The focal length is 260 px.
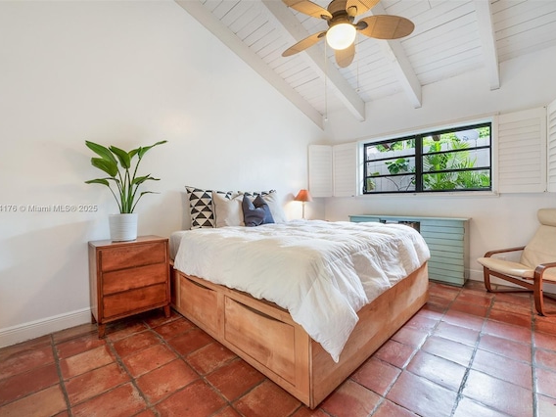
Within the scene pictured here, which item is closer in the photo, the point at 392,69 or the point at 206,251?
the point at 206,251

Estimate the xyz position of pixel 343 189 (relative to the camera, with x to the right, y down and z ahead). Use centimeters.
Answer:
(113, -33, 450)

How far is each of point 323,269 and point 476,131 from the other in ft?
11.1

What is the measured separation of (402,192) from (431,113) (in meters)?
1.17

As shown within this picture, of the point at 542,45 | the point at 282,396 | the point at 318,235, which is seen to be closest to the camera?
the point at 282,396

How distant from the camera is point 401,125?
3.87 m

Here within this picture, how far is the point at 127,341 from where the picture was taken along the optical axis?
6.70 feet

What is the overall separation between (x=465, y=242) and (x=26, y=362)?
429 cm

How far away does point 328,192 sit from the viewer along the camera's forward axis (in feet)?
15.2

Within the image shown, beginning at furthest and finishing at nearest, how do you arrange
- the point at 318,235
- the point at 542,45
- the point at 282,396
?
the point at 542,45
the point at 318,235
the point at 282,396

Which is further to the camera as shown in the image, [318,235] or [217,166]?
[217,166]

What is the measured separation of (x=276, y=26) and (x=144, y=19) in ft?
4.45

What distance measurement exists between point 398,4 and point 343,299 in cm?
295

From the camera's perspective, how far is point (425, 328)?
2.11 metres

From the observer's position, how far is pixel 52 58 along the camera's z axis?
220 cm

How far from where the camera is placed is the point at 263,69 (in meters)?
3.82

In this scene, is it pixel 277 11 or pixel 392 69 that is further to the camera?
pixel 392 69

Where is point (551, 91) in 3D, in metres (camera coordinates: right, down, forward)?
(2.96, -1.27, 2.75)

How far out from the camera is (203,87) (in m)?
3.16

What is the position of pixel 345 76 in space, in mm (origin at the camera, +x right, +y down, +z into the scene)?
(991, -1941, 3836)

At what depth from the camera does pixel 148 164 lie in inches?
107

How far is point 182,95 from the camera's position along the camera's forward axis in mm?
2980

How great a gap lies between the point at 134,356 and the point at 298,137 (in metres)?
3.63
